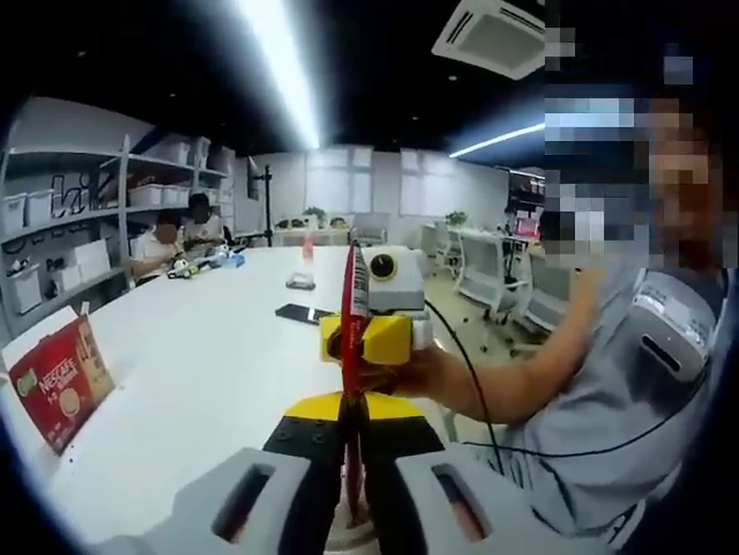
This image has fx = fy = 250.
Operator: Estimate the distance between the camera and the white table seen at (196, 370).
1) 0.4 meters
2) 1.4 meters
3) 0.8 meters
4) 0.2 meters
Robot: 1
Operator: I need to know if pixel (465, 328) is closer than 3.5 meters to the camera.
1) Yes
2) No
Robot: 1
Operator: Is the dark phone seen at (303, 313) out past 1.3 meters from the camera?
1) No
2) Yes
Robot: 1
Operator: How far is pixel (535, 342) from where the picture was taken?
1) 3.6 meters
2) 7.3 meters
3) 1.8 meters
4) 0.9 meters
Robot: 3
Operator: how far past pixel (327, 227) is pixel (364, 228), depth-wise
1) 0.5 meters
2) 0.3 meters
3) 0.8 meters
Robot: 3
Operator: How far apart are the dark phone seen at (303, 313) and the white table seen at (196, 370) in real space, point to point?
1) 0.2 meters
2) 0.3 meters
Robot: 2
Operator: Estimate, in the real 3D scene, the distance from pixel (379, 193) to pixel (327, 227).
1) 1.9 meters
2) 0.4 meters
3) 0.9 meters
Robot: 1
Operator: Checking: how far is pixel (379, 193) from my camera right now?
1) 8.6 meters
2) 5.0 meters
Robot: 2
